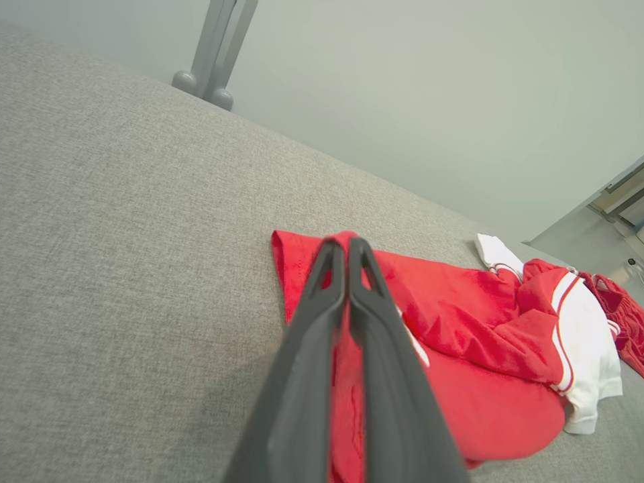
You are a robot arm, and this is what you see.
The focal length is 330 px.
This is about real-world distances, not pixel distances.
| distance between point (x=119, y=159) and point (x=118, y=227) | 0.060 meters. |
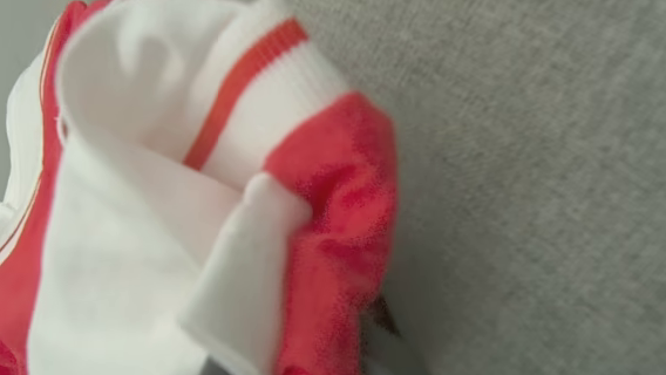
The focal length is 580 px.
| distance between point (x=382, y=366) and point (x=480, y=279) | 0.030 meters. |
